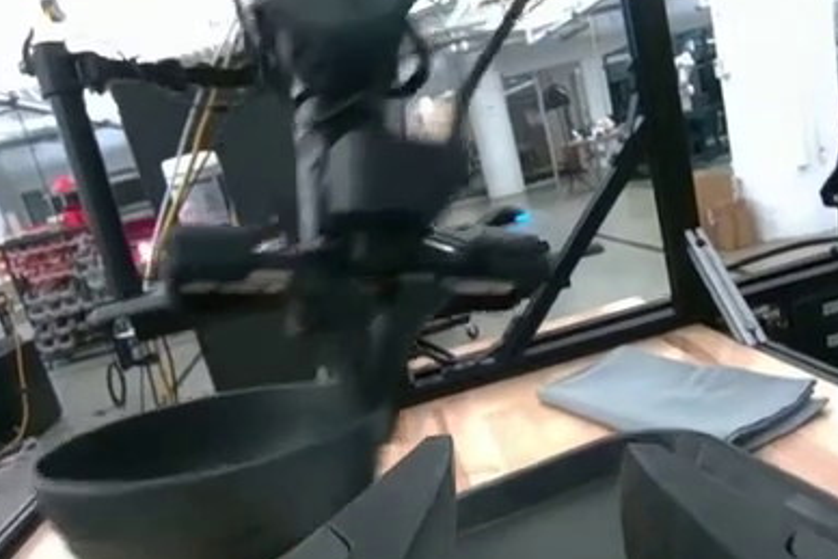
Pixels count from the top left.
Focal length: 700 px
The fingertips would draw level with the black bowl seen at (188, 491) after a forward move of 0.126 m.
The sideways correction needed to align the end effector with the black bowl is 0.116 m left.
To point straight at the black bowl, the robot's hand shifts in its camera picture down.
